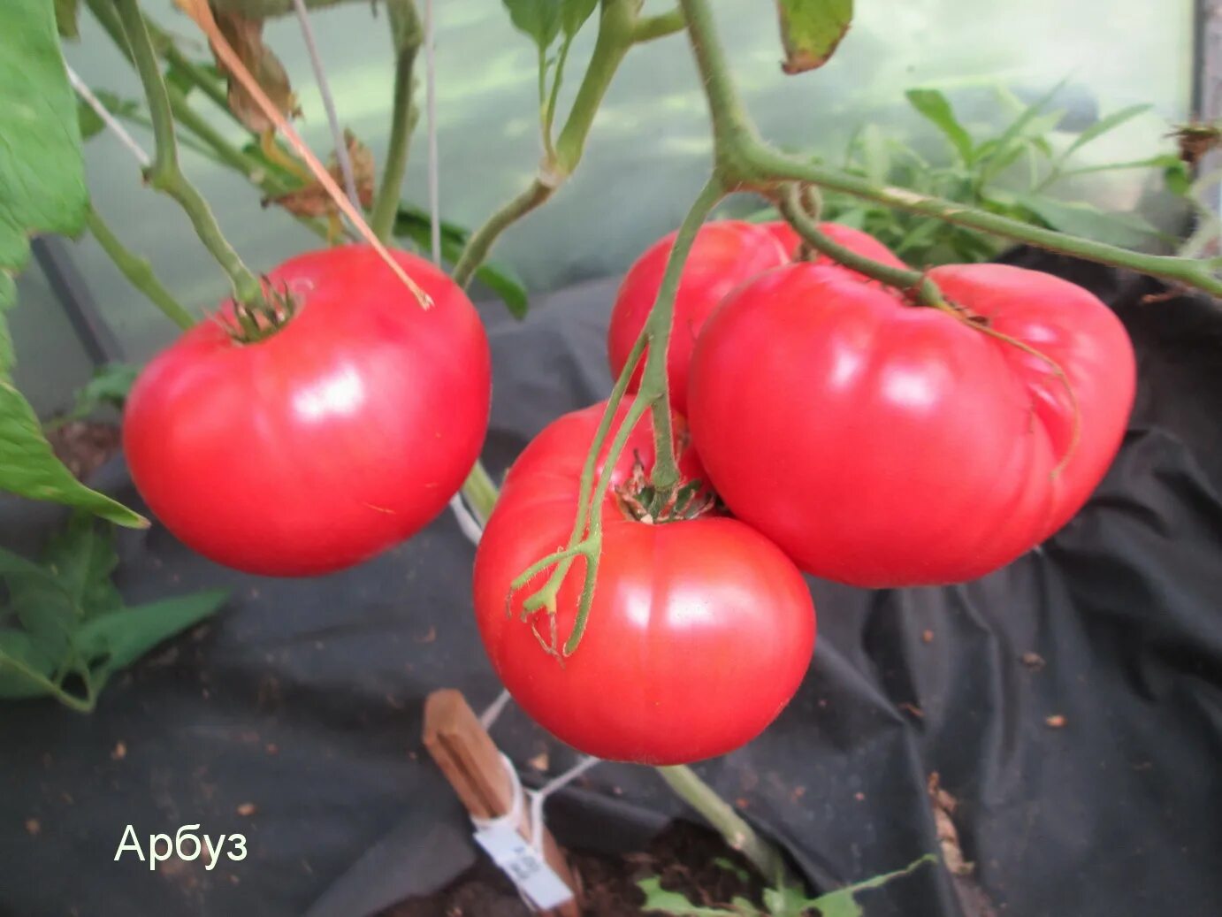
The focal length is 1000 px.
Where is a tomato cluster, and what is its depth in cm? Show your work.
Location: (755, 463)
Edges: (132, 471), (1115, 449)
Apparent size = sqrt((1115 - 132)**2 + (471 - 449)**2) = 983 px
Real size ~ 27.9 cm
Distance = focal length * real size / apparent size = 1000 * 27.9 / 983 = 28.4 cm
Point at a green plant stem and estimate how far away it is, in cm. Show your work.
Location: (662, 338)
Edges: (650, 482), (714, 176)
Apparent size = sqrt((714 - 650)**2 + (482 - 176)**2) = 313 px
Real size ~ 8.7 cm
Distance = focal length * real size / apparent size = 1000 * 8.7 / 313 = 27.8 cm
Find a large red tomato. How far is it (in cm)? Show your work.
Location: (907, 418)
Edges: (694, 425), (1131, 408)
Apparent size = sqrt((1131 - 694)**2 + (425 - 408)**2) = 437 px
Real size ~ 11.8 cm
Distance = focal length * real size / apparent size = 1000 * 11.8 / 437 = 27.0 cm
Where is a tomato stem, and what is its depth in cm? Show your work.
Location: (851, 257)
Edges: (776, 200), (952, 309)
Apparent size = sqrt((952 - 776)**2 + (309 - 200)**2) = 207 px
Real size ~ 5.9 cm
Distance = focal length * real size / apparent size = 1000 * 5.9 / 207 = 28.5 cm
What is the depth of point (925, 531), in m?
0.269
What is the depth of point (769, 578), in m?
0.285
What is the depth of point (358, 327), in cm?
30.3
